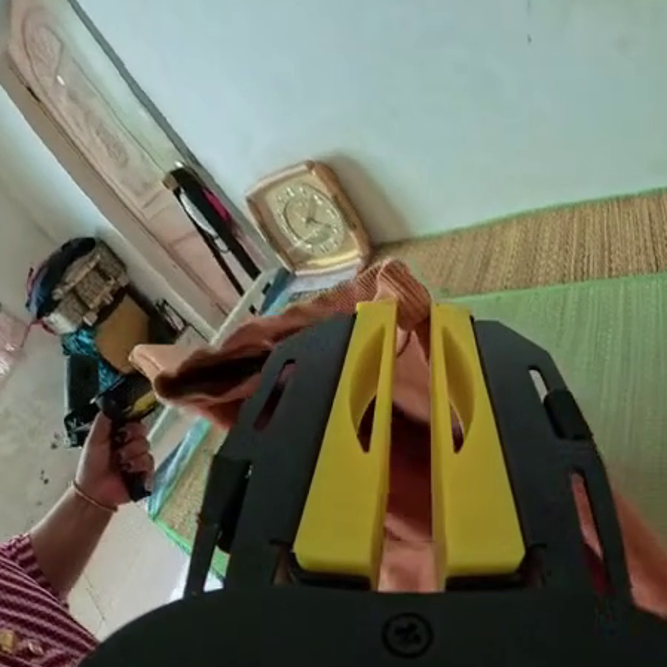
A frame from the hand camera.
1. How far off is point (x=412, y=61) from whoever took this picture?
75.9 cm
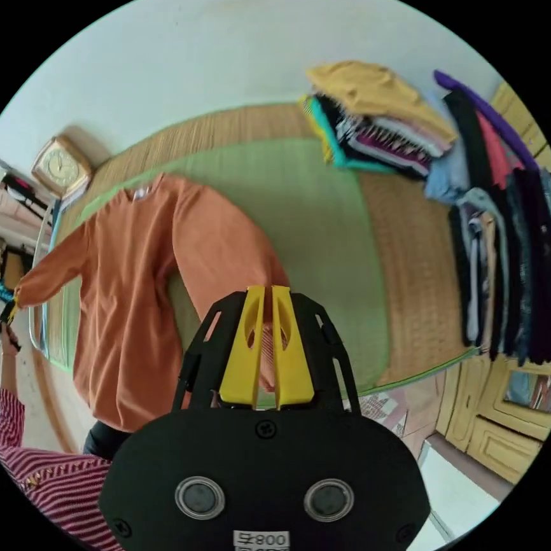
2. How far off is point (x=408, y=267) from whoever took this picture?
37.1 cm
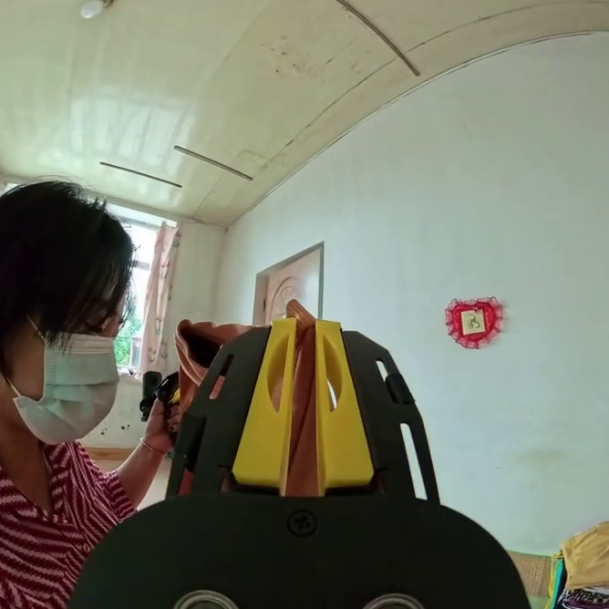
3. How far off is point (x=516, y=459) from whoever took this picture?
77.7 cm
